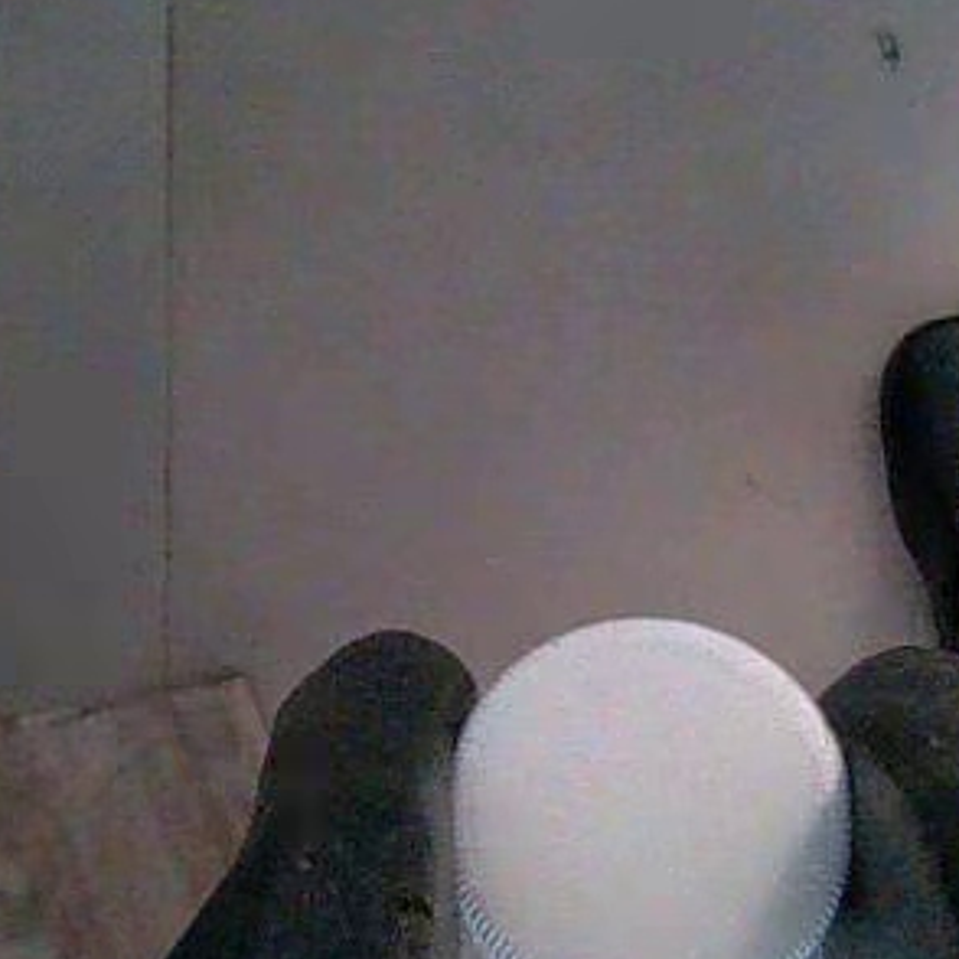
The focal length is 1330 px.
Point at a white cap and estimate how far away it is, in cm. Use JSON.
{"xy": [650, 804], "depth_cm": 8.9}
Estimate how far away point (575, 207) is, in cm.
60.9
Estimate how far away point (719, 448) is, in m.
0.624
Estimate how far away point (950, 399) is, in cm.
57.7
